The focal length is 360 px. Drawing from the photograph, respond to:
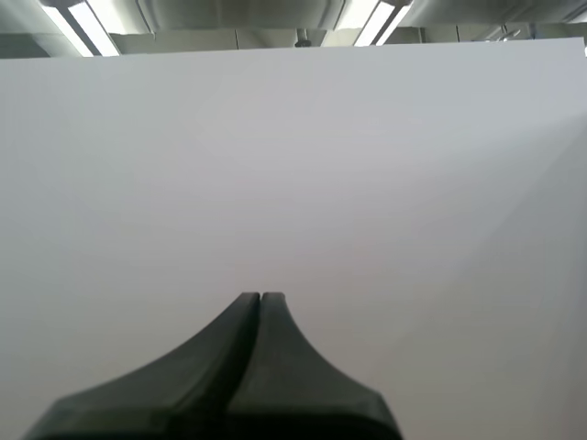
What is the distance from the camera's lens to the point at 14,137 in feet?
1.686

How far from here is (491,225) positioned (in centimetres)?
61.8

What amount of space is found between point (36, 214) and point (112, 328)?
198 millimetres

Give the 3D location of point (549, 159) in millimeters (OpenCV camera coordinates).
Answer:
(459, -102, 646)

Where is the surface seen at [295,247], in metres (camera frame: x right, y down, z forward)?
(-0.003, 0.051, 0.562)

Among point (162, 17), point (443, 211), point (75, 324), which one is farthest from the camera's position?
point (162, 17)

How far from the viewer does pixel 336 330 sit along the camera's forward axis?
0.566 metres

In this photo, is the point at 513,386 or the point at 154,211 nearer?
the point at 154,211

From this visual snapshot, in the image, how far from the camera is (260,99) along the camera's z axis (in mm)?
566

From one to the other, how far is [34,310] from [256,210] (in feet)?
1.133

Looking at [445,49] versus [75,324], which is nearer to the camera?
[75,324]

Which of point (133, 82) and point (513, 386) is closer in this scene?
point (133, 82)

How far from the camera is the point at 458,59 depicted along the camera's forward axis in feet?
2.060

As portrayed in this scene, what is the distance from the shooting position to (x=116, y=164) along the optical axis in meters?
0.531

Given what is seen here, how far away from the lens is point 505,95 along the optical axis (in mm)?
638

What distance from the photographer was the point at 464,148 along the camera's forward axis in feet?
2.025

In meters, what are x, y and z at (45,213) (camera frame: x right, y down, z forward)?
(-0.366, -0.003, 0.513)

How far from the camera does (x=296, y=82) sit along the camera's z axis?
0.577m

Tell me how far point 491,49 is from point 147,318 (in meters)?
0.737

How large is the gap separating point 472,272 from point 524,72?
380 millimetres

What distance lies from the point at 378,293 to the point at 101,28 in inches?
56.79

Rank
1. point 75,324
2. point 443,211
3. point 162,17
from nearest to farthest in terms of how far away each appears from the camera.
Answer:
1. point 75,324
2. point 443,211
3. point 162,17

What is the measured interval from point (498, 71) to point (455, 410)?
59.8cm
